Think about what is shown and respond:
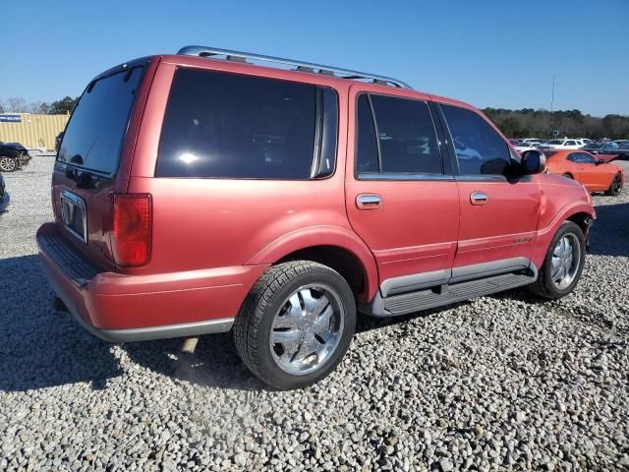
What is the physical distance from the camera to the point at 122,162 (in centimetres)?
237

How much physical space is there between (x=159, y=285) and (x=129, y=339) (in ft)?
1.13

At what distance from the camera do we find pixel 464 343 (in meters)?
3.65

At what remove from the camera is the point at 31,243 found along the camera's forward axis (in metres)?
6.68

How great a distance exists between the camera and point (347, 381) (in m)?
3.09

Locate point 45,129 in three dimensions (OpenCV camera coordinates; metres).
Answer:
(-22.15, -8.79, 39.31)

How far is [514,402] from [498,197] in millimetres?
1684

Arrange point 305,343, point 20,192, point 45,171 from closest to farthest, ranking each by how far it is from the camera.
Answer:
point 305,343 → point 20,192 → point 45,171

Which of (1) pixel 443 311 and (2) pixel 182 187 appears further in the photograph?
(1) pixel 443 311

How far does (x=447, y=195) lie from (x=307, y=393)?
5.68 feet

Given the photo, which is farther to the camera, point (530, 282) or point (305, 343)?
point (530, 282)

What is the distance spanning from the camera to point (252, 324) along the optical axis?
106 inches

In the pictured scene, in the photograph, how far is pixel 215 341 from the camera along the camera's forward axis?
365 centimetres

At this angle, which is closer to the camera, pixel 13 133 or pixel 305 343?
pixel 305 343

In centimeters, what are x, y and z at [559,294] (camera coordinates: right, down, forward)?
(239, 57, 466)

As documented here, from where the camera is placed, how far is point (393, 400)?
2.87 metres

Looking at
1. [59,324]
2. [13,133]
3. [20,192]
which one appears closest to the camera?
[59,324]

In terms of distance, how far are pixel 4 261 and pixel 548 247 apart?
6.05 m

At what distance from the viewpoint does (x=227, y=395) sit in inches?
114

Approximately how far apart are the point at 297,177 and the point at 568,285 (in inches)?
135

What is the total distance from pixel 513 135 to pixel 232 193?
241 feet

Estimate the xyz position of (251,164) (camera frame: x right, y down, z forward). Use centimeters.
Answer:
(-35, -39, 264)

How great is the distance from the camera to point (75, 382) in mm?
3047
